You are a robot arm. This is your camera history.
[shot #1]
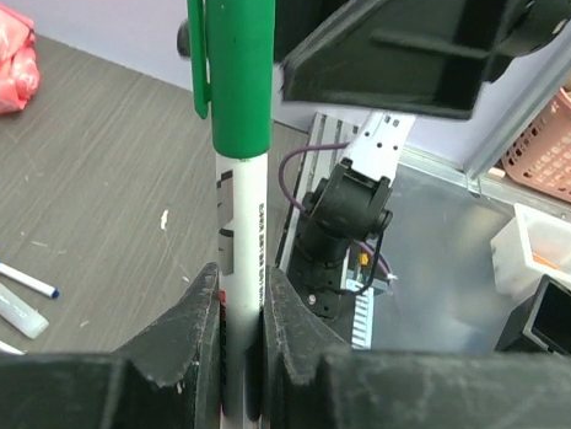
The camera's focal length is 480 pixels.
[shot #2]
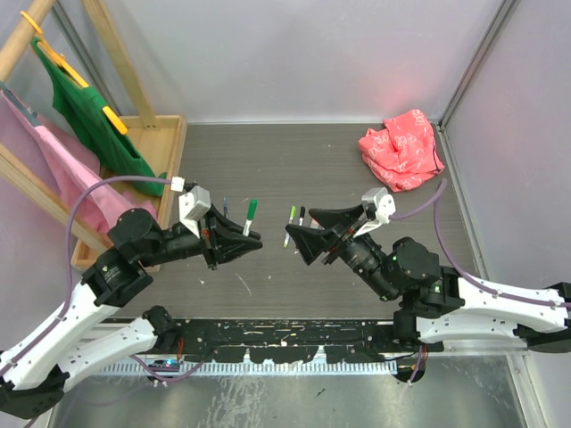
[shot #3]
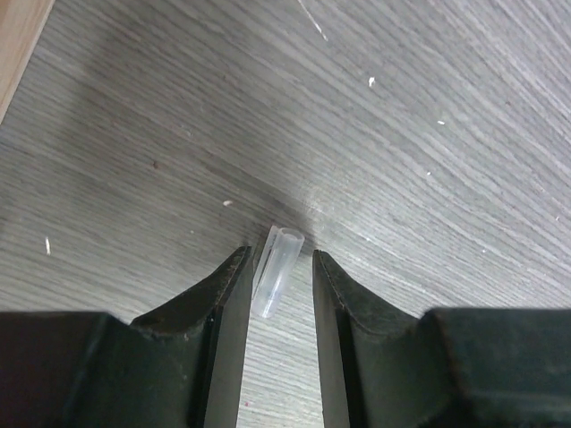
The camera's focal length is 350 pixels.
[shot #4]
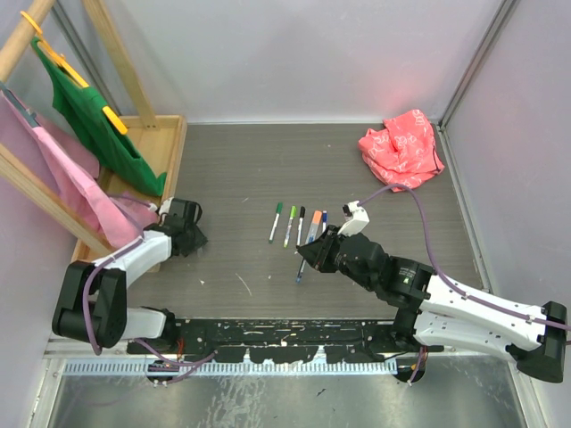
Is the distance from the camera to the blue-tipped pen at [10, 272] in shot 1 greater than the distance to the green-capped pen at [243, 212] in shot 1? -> yes
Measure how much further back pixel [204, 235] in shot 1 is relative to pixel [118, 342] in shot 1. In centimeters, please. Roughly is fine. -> Estimated 13 cm.
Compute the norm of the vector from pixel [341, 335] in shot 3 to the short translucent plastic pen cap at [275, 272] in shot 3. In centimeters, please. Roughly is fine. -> approx 8 cm
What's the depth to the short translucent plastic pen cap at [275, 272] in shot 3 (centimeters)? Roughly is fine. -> Approximately 16 cm.
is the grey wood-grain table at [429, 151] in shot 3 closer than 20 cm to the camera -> yes
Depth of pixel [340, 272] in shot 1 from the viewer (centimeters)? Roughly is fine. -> That's 63 cm.
